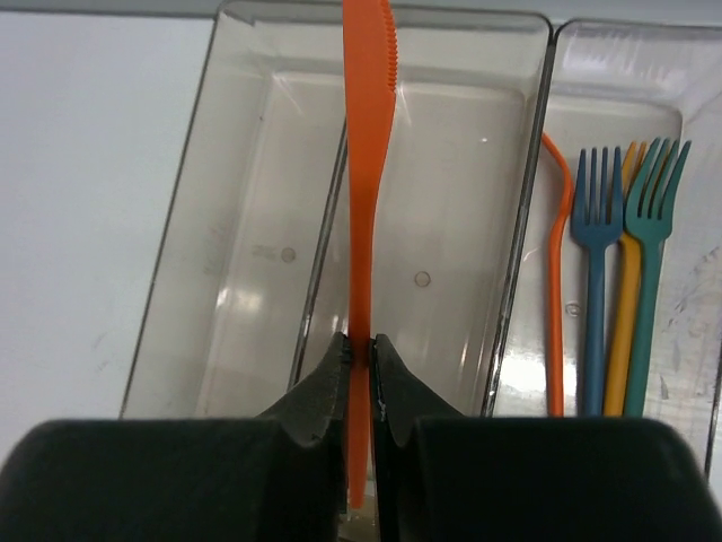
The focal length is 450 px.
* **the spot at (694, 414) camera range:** 20.7 centimetres.
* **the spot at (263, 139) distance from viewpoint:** 26.7 centimetres.
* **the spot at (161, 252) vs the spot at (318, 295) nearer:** The spot at (161, 252).
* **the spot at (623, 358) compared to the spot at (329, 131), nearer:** The spot at (623, 358).
